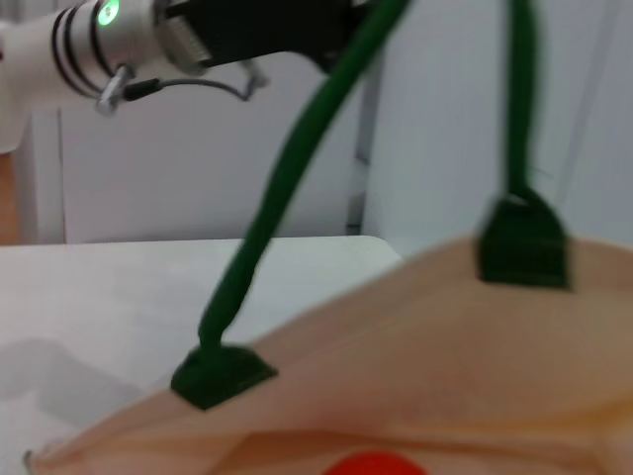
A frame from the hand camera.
Input: Camera-to-point at <75, 221> range?
Output: 29.5 in.
Input: Camera-to-point at <157, 146> range?
Output: 29.7 in.
Input: Camera-to-point at <495, 48> range?
Output: 23.3 in.
Input: Camera-to-point at <88, 285> range?
Output: 25.4 in.
Input: Camera-to-point at <296, 87> range?
Output: 31.3 in.
